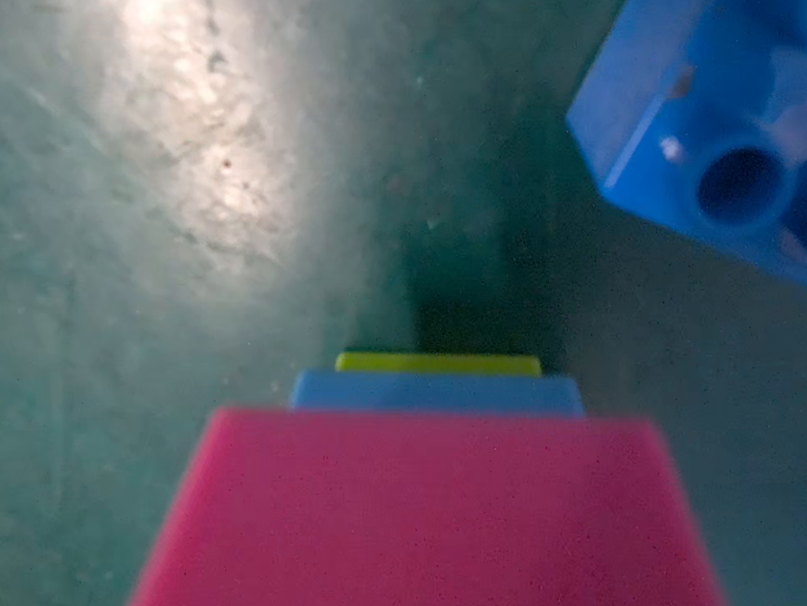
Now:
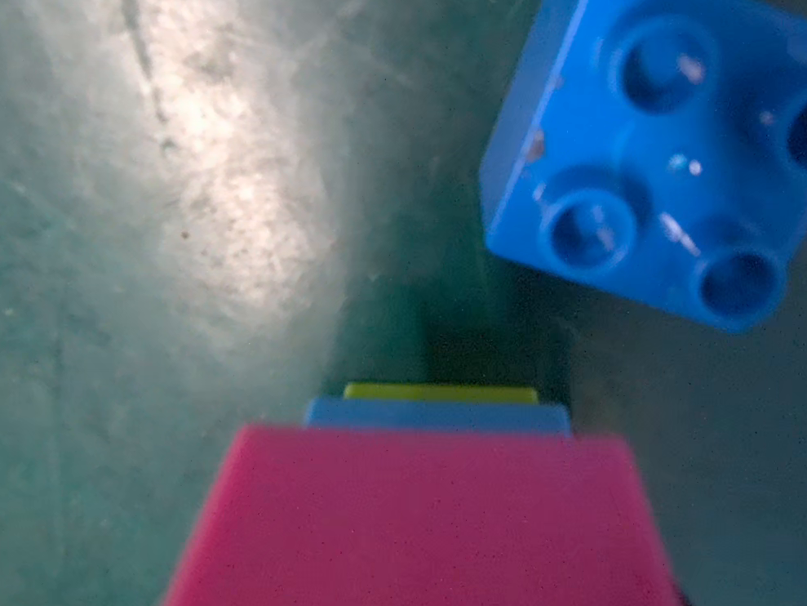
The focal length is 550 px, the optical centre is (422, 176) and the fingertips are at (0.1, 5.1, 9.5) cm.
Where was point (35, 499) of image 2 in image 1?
[34, 438]
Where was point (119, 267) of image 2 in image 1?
[148, 195]
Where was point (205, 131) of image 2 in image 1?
[261, 47]
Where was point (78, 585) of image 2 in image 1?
[75, 528]
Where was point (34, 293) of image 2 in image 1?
[48, 217]
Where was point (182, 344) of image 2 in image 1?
[212, 284]
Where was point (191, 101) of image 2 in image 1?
[248, 10]
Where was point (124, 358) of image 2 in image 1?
[145, 296]
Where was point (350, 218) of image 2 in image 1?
[413, 157]
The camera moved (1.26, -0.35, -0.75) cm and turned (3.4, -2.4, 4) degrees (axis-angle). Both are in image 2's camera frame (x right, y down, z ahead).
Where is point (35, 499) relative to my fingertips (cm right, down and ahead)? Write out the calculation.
In image 1: (34, 438)
Lens distortion: small
With the camera's turn undone = (34, 438) rotated by (-3.4, 2.4, -4) degrees = (76, 497)
Parallax in x = 76 - 35 = 41 px
Pixels from centre = 76 - 422 = -346 px
Depth = (focal length · move right - pixels from centre · move ahead) / parallax = (550 · 1.26 - (-346) · (-0.75)) / 41 = (693 - 259.5) / 41 = 433.5 / 41 = 10.6 cm
Right of the camera ≈ -7.5 cm
Down from the camera ≈ 5.8 cm
From the fingertips = (right, down, depth) - fingertips = (-7.5, 5.8, 10.6) - (0.1, 5.1, 9.5) = (-7.6, 0.7, 1.1) cm
Between the fingers? no
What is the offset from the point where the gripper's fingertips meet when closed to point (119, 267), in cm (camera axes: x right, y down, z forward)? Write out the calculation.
In image 1: (148, 195)
Lens distortion: small
With the camera's turn undone = (148, 195) rotated by (-3.4, 2.4, -4) degrees = (178, 245)
Parallax in x = 178 - 119 = 59 px
Pixels from centre = 178 - 422 = -244 px
Depth = (focal length · move right - pixels from centre · move ahead) / parallax = (550 · 1.26 - (-244) · (-0.75)) / 59 = (693 - 183) / 59 = 510 / 59 = 8.6 cm
Right of the camera = (x - centre x) · depth / focal length = (119 - 422) · 8.6 / 550 = -4.7 cm
Down from the camera = (y - centre y) · depth / focal length = (267 - 176) · 8.6 / 550 = 1.4 cm
From the fingertips = (right, down, depth) - fingertips = (-4.7, 1.4, 8.6) - (0.1, 5.1, 9.5) = (-4.8, -3.7, -0.9) cm
Between the fingers? no
